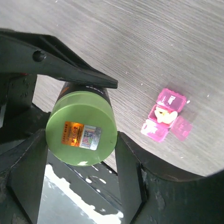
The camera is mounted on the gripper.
The orange-yellow pills near <164, 114> appear at a camera distance of 0.34 m.
From the camera's viewpoint, the farther of the surface at <104, 23> and the cap near <81, 126> is the surface at <104, 23>.
Seen from the camera, the surface at <93, 194> lies at a depth of 0.44 m.
From the viewpoint of this photo, the surface at <134, 82> is 0.37 m away.
The picture puts the surface at <193, 154> at a depth of 0.36 m.
Relative to the camera, the surface at <110, 165> sits at a depth of 0.42 m.
The straight-line distance between the surface at <110, 165> and the cap near <81, 126> is 0.30 m.
Measured from the camera, the surface at <94, 160> is 0.14 m away.
